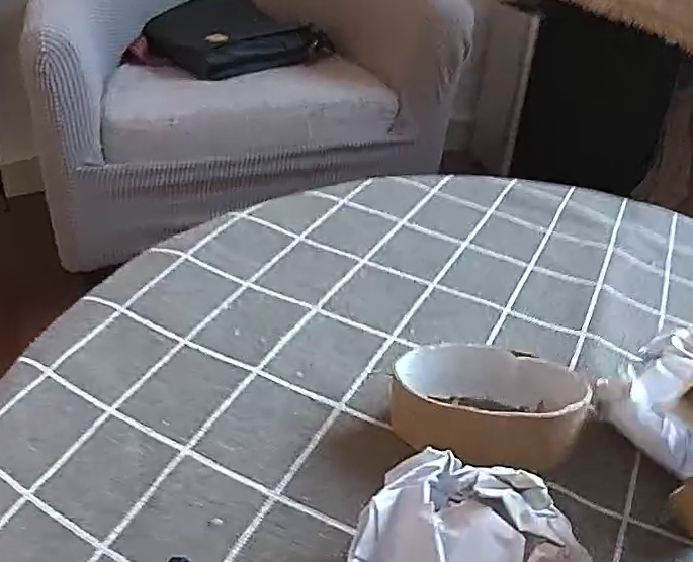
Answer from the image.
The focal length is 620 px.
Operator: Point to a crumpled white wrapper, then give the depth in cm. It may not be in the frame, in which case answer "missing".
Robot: (x=652, y=401), 17 cm
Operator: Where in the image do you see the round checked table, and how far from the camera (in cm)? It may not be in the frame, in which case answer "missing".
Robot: (x=237, y=341), 22 cm
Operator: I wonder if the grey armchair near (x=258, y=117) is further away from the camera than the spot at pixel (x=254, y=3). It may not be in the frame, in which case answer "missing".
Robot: No.
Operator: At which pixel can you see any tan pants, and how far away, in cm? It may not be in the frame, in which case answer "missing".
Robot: missing
